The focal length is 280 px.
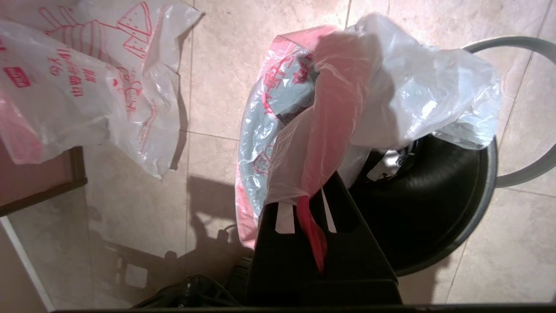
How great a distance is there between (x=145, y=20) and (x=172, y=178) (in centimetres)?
34.3

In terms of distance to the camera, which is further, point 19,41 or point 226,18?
point 226,18

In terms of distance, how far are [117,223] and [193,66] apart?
0.480m

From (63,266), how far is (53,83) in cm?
59.4

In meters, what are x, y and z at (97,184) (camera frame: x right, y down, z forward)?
(-0.473, 0.073, 0.732)

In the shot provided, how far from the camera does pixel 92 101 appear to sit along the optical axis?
1.966ft

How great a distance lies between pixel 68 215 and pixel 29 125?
1.338 feet

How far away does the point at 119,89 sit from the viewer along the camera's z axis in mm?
563

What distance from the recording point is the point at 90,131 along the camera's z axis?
622 mm

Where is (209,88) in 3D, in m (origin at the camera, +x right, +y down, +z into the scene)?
(-0.148, -0.147, 0.609)

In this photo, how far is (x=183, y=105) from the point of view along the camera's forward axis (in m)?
0.622

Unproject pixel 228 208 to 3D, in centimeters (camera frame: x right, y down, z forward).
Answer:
(-11.8, 12.1, 66.5)

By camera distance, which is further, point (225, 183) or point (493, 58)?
point (225, 183)

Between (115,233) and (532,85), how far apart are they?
97.8cm

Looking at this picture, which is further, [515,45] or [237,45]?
[237,45]

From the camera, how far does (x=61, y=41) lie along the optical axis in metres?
0.554

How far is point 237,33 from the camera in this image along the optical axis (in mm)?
584

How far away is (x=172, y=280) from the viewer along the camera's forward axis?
75.7 cm

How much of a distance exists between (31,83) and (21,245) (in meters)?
0.633

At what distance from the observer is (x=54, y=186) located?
67.0 cm

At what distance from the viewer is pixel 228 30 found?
1.923 feet
